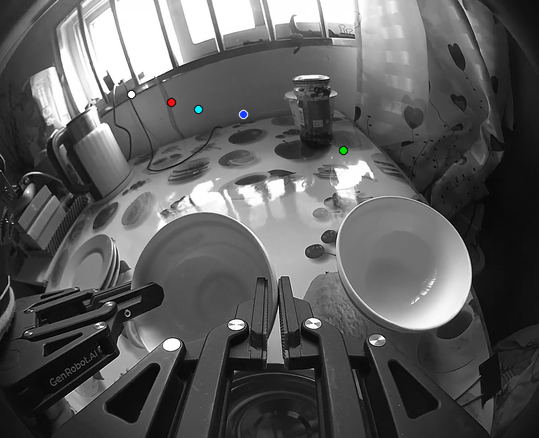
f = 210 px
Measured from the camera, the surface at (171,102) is 0.477m away.
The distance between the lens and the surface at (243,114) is 0.528m.
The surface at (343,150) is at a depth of 0.345m.
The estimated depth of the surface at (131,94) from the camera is 0.430m.
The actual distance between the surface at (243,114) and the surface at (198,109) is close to 0.134m.
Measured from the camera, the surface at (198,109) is 0.506m away.
